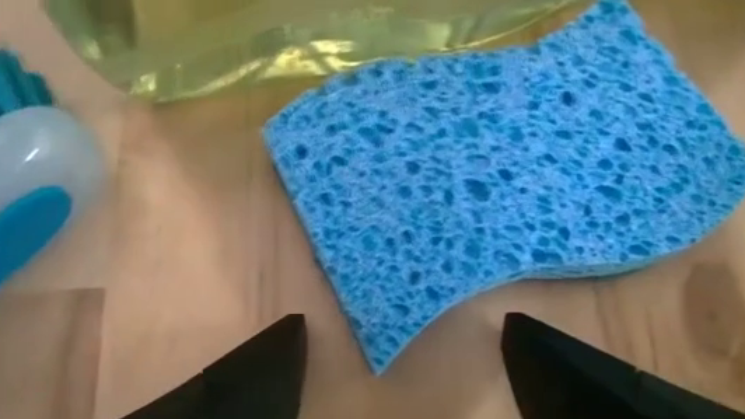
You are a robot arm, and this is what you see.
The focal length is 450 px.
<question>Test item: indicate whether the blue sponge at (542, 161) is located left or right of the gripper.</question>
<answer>From what I can see, right.</answer>
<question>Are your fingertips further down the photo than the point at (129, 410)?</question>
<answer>No.</answer>
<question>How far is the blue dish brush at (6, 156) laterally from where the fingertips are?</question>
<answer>8.9 cm to the left, more or less.</answer>
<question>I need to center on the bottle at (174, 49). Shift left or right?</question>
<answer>From what I can see, left.</answer>
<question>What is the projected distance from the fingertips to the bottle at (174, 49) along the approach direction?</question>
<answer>4.5 cm along the approach axis.</answer>
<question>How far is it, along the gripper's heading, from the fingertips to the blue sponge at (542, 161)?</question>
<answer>Something like 0.9 cm.</answer>
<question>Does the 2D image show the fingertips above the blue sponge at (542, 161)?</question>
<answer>No.</answer>
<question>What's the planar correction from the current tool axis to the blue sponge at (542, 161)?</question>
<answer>You'd move 3.0 cm to the right and 3.9 cm up.</answer>
